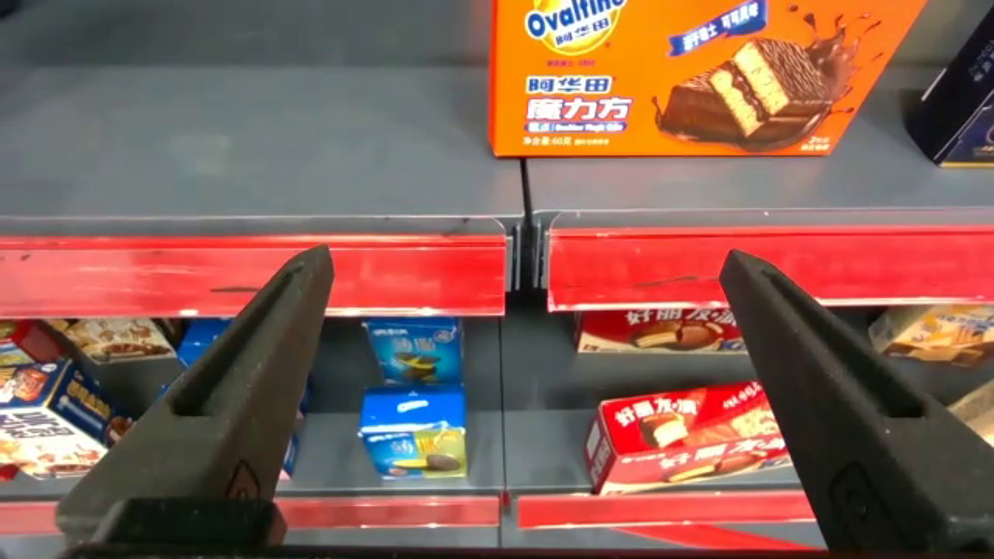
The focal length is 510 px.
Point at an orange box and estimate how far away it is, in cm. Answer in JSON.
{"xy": [682, 78], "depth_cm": 22.8}
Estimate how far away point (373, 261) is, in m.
0.233
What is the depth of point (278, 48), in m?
0.327
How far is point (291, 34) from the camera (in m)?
0.338
